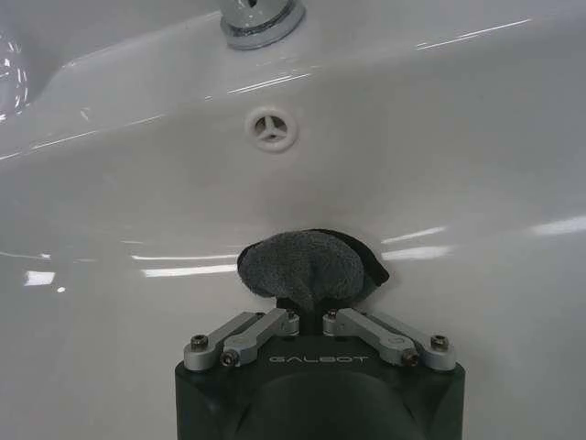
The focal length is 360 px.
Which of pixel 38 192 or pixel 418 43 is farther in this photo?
pixel 38 192

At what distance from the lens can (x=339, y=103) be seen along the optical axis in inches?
7.30

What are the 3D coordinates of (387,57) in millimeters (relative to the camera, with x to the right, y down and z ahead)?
(48, -80, 173)

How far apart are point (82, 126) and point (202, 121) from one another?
0.088 m

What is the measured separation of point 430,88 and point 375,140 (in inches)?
1.49

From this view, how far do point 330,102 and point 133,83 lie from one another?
133 millimetres

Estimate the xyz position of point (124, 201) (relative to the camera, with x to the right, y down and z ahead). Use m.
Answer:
(-0.116, -0.015, 0.251)

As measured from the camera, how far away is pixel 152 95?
21.6 cm

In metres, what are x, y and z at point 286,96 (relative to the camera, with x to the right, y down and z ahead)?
(-0.002, -0.065, 0.184)

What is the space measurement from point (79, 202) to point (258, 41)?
0.170 m

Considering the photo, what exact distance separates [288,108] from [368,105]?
4.2 centimetres

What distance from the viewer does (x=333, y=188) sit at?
0.220 metres

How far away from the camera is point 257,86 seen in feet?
0.624

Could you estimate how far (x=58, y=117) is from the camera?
24.0 centimetres

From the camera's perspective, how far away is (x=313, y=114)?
0.187m

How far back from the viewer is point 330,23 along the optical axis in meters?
0.195

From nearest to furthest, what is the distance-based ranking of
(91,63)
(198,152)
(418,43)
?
(418,43) → (198,152) → (91,63)

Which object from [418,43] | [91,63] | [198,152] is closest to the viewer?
[418,43]

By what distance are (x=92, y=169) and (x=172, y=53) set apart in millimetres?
93

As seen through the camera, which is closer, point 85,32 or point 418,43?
point 418,43

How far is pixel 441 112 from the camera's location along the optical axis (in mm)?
183

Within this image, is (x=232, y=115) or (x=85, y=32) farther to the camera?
(x=85, y=32)

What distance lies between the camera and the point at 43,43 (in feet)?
0.827
